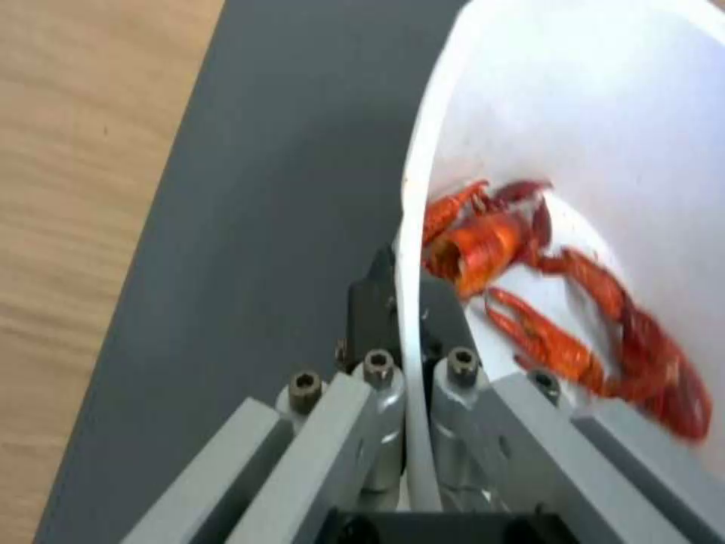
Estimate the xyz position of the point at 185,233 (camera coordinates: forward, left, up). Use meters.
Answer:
(0.197, 0.095, 0.015)

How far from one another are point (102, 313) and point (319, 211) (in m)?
0.118

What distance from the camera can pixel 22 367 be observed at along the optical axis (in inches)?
6.33

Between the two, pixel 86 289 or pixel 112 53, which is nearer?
pixel 86 289

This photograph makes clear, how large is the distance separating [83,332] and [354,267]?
0.448ft

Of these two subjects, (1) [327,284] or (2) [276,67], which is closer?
(1) [327,284]

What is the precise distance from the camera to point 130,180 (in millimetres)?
202

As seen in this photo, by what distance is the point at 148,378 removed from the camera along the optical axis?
0.170 m

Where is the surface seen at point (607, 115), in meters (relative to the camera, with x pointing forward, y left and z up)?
(0.190, -0.129, 0.061)

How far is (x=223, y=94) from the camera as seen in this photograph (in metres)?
0.233

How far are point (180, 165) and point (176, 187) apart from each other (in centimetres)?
1.2

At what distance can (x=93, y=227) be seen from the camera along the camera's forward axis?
188mm

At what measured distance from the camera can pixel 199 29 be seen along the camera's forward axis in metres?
0.251

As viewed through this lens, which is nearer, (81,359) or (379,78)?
(81,359)

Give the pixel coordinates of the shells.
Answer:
[495,243]

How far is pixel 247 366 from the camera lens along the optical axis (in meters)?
0.182

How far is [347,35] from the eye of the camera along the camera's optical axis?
0.279 meters

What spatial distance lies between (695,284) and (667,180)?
43 mm
